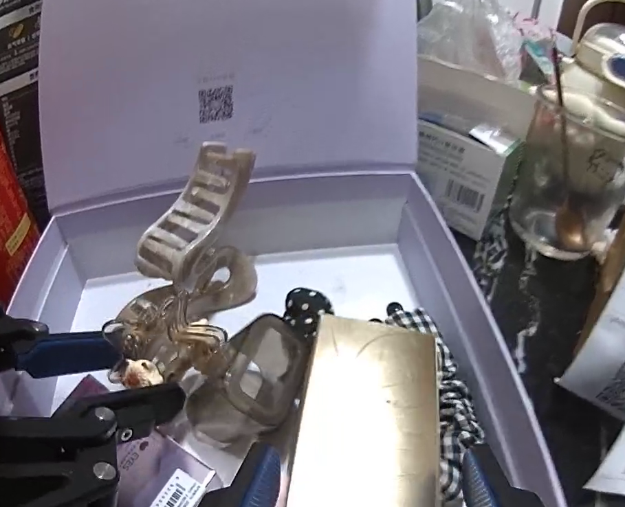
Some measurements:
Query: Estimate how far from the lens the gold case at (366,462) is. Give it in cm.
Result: Depth: 11.0cm.
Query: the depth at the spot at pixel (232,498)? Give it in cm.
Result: Depth: 8.4cm.
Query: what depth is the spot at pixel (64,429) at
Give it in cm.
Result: Maybe 10.4cm.
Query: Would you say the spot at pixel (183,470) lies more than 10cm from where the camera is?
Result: yes
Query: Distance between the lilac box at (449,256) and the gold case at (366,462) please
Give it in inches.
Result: 4.5in or so.
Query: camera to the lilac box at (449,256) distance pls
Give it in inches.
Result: Roughly 7.6in from the viewpoint.
